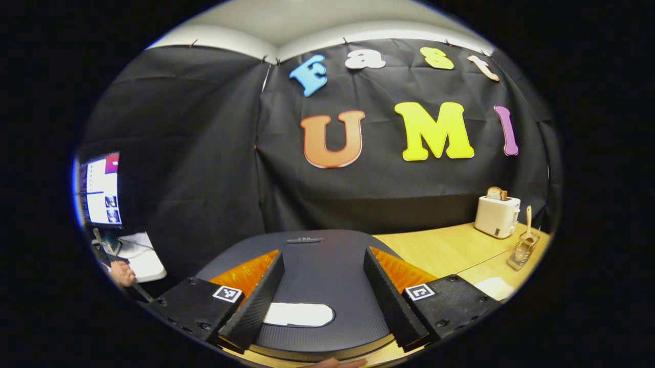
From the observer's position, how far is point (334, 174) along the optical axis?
25.97 inches

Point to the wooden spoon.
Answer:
(528, 217)

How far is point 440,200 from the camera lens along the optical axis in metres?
0.529

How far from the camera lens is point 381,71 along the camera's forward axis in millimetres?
562

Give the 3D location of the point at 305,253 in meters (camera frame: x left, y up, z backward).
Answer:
(0.024, -0.090, -0.174)

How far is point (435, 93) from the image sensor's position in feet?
1.548

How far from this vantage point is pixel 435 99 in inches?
18.75

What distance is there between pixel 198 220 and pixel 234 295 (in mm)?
741

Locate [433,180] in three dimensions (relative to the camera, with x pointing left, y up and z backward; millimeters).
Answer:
(-413, 23, -530)

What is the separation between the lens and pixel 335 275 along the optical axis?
0.125m

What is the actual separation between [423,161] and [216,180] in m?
0.890

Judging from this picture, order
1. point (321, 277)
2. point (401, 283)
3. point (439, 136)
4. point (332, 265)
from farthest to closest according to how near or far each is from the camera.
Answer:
point (439, 136)
point (332, 265)
point (321, 277)
point (401, 283)

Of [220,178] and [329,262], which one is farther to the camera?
[220,178]

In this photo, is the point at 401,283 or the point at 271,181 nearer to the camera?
the point at 401,283

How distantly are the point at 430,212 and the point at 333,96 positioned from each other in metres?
0.738

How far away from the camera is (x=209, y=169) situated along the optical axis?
0.602 meters

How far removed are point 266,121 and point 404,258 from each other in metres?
0.921

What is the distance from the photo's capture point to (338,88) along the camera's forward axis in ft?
2.185
